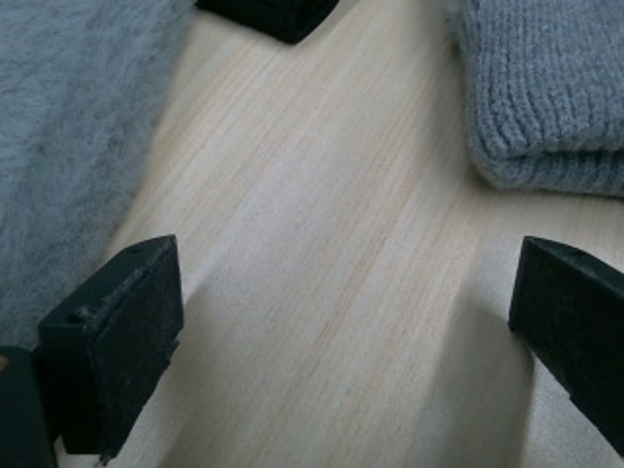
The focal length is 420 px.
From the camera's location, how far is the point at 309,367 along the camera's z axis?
100mm

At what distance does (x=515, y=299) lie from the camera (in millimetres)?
93

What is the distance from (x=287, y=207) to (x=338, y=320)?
0.035 meters

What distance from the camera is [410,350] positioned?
4.00 inches

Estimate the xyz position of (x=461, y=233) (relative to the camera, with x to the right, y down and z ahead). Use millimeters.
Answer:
(41, 0, 116)

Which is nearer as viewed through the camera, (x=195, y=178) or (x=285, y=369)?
(x=285, y=369)

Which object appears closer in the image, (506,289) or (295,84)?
(506,289)

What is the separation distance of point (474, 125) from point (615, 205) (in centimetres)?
5.0

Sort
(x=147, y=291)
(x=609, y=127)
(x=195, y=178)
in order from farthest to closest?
(x=195, y=178)
(x=609, y=127)
(x=147, y=291)

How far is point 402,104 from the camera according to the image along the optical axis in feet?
0.452

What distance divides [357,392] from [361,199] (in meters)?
0.052

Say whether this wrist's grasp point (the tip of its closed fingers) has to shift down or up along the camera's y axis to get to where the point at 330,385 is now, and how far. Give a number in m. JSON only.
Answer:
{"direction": "down", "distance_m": 0.027}

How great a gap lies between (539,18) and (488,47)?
1.7cm

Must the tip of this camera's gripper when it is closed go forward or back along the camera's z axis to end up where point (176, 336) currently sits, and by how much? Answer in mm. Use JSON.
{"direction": "back", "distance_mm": 17}

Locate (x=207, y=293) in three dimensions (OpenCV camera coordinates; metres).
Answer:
(-0.027, 0.015, 0.107)

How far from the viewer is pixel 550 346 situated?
7.9cm

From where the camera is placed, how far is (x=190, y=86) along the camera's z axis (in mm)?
140

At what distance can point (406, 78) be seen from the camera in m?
0.143

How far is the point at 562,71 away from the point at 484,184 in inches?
1.35

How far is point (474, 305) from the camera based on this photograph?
107mm

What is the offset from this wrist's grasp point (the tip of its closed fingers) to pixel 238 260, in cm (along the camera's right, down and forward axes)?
(-2.8, -0.1, -0.2)

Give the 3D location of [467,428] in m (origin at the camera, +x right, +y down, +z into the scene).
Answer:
(0.035, 0.043, 0.094)

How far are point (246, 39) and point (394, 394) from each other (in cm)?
12.7

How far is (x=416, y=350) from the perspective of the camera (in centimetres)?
10.2

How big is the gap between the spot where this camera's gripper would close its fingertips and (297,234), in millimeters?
15

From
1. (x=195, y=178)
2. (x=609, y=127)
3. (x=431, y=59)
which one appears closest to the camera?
(x=609, y=127)

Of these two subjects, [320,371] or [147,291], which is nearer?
[147,291]
